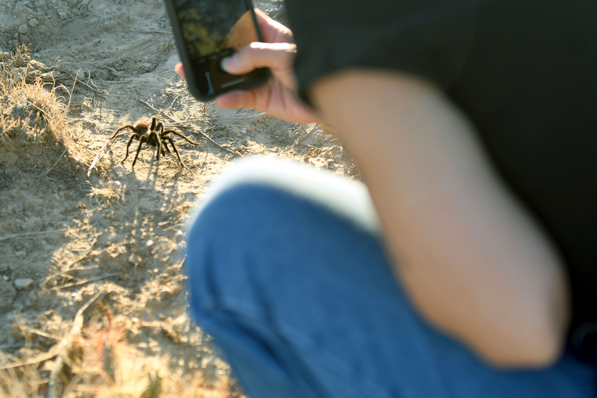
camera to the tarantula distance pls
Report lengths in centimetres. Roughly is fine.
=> 65 cm
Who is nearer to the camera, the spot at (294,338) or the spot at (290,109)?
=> the spot at (294,338)
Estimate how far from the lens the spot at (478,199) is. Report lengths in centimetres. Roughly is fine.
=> 20 cm
